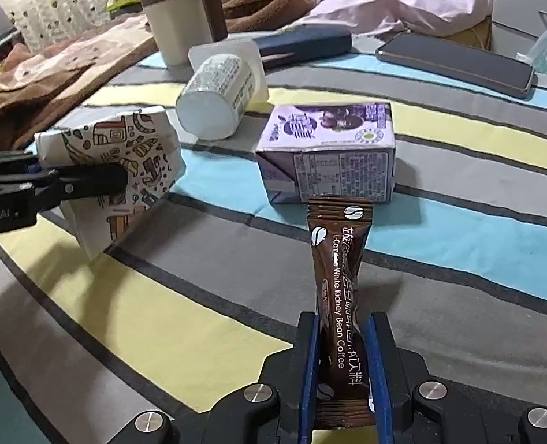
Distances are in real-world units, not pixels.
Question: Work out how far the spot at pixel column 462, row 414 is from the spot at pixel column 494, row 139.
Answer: 20.9 cm

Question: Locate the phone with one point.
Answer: column 454, row 64

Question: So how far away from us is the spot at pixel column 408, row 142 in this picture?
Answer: 21.9 cm

